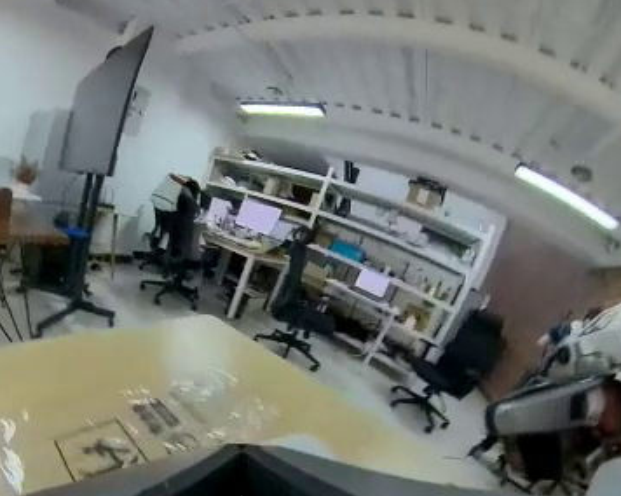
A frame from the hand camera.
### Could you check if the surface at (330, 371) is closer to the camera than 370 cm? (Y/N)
Y

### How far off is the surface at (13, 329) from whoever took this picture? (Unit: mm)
About 885 mm from the camera.

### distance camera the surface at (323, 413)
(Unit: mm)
I'd estimate 403 mm.

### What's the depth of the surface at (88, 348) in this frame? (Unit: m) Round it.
I'd say 0.28 m.

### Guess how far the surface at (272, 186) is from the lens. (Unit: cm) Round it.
Roughly 413 cm from the viewpoint.

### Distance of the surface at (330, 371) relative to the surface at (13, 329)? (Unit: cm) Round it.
Looks like 262 cm.

